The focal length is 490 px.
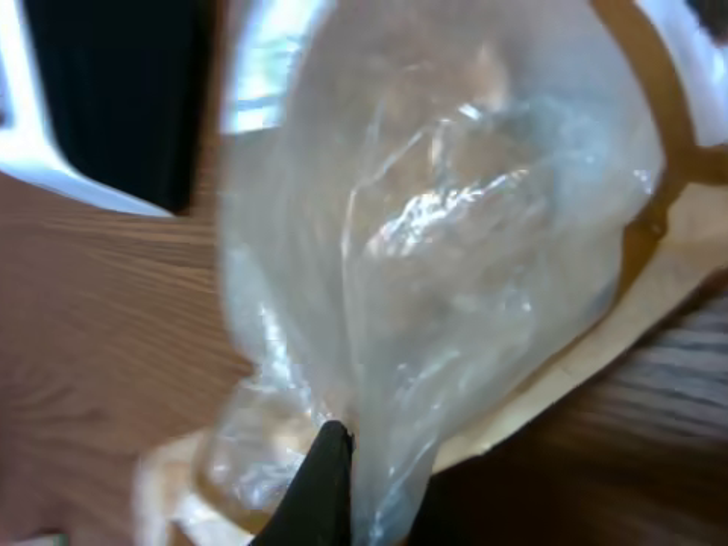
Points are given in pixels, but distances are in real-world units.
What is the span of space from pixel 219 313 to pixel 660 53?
16.1cm

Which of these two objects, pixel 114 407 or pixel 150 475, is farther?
pixel 114 407

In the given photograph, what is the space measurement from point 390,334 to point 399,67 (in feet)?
0.240

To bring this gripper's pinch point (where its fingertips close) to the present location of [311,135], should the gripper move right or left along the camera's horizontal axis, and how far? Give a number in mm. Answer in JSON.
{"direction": "left", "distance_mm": 19}

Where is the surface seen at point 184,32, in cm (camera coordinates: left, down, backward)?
(7.6, -10.1, -20.8)

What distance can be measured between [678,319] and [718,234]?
0.056 ft

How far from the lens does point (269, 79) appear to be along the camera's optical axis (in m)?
0.173

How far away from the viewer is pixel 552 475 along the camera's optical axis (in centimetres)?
10.6

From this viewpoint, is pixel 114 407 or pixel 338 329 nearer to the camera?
pixel 338 329

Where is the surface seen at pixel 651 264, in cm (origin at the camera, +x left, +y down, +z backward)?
(-5.6, -0.2, -9.3)

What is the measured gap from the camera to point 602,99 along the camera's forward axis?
3.94 inches

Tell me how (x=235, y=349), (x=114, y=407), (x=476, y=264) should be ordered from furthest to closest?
(x=114, y=407) > (x=235, y=349) > (x=476, y=264)

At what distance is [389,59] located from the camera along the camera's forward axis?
13.8 cm

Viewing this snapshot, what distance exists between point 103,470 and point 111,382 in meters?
0.043

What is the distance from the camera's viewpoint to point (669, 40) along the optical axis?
93 millimetres

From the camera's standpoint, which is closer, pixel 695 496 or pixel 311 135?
pixel 695 496

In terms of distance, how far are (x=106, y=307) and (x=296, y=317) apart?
0.154m

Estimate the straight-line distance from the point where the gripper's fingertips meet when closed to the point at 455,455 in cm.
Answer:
2.8

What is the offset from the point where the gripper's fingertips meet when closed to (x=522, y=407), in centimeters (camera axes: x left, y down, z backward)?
(-3.2, -0.5, -1.3)

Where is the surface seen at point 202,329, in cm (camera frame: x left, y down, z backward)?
(6.4, 2.3, -19.8)

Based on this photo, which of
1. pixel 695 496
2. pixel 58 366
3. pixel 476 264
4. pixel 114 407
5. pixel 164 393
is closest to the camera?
pixel 695 496

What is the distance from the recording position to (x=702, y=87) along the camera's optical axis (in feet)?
0.291

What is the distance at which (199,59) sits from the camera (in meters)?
0.215

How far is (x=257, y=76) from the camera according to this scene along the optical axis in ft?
0.584

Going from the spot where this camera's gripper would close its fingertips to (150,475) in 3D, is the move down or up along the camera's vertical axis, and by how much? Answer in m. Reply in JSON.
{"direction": "down", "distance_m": 0.053}

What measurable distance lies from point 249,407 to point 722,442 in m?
0.136

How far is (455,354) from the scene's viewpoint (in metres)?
0.113
